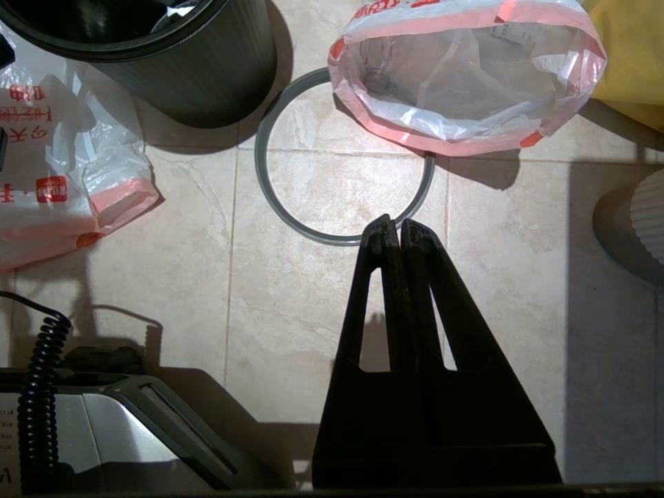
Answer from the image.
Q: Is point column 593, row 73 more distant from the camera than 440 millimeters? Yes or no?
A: No.
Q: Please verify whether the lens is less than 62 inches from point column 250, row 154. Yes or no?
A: Yes.
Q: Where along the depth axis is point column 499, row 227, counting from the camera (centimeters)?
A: Point column 499, row 227 sits about 61.9 centimeters away.
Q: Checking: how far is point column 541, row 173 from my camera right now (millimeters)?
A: Estimated at 619 millimeters.
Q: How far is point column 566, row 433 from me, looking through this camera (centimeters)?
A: The camera is 59.6 centimeters from point column 566, row 433.
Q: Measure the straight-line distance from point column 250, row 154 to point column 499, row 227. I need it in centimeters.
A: It's about 36.8 centimeters.
